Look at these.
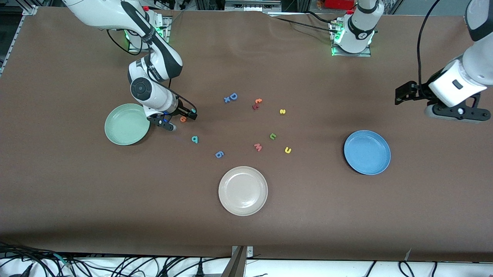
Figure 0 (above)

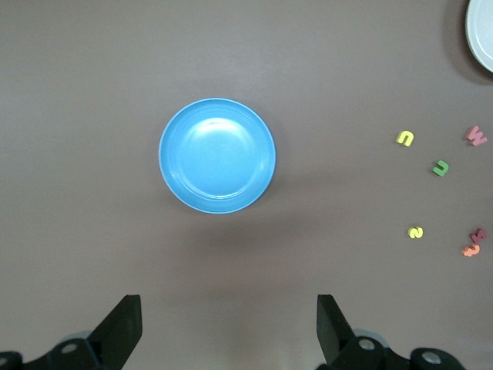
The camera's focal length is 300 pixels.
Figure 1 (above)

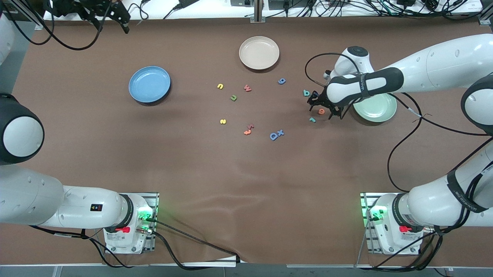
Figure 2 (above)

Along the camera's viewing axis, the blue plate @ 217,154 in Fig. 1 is 52.4 cm out.
